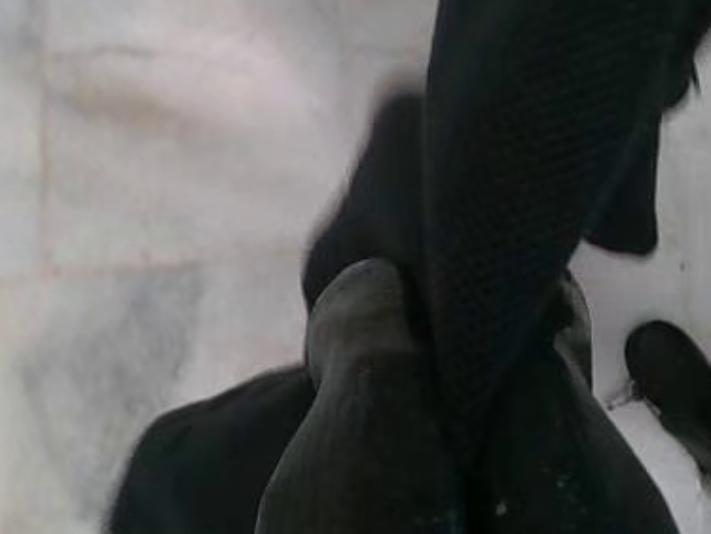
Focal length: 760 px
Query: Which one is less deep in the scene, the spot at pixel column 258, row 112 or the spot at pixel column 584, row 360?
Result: the spot at pixel column 584, row 360
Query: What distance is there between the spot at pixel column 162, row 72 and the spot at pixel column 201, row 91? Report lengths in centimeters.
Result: 3.9cm
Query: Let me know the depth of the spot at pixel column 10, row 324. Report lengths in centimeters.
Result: 63.9cm
